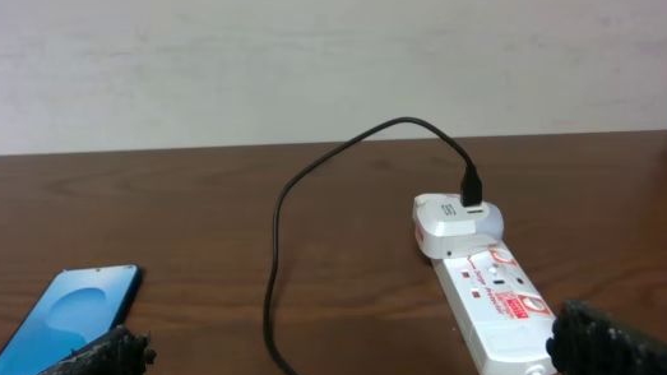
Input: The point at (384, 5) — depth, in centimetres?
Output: Looks like 54.2 centimetres.
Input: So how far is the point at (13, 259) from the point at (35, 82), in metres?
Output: It's about 0.299 metres.
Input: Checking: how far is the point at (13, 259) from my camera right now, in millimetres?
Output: 379 millimetres or so.
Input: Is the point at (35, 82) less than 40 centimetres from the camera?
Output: no
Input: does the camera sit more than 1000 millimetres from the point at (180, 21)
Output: no
